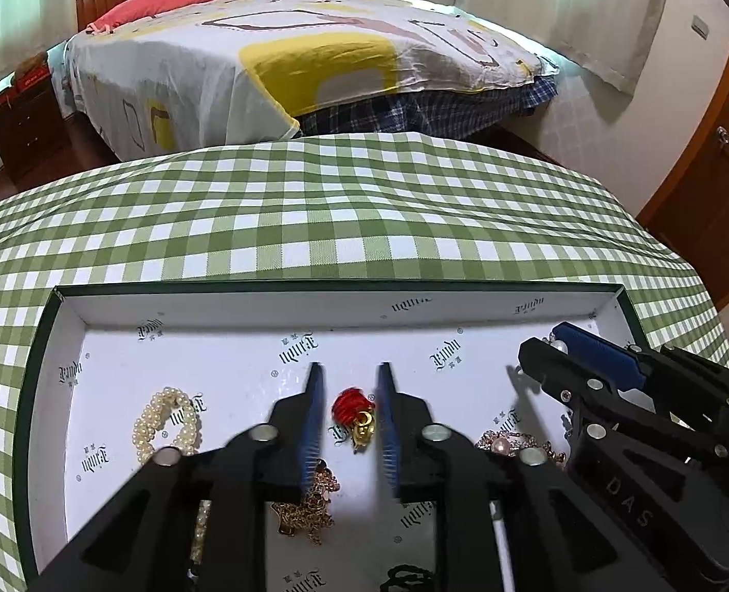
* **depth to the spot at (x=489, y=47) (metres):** 0.70
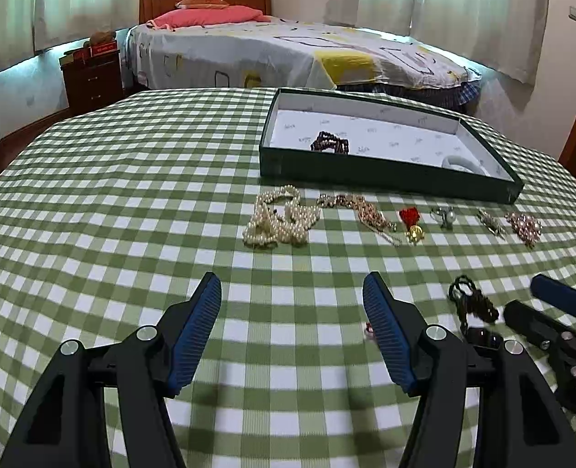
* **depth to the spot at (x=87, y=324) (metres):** 0.15
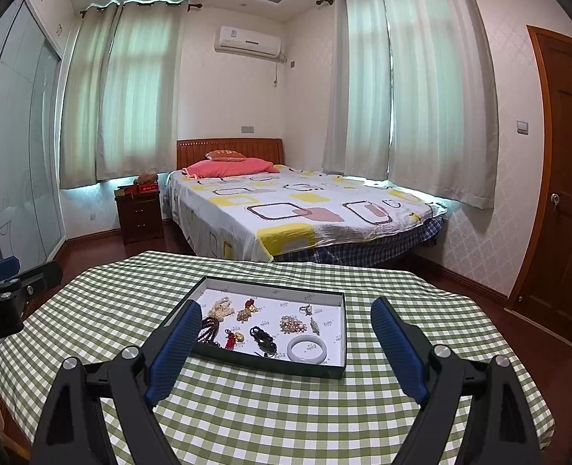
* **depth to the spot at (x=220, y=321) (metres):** 0.45
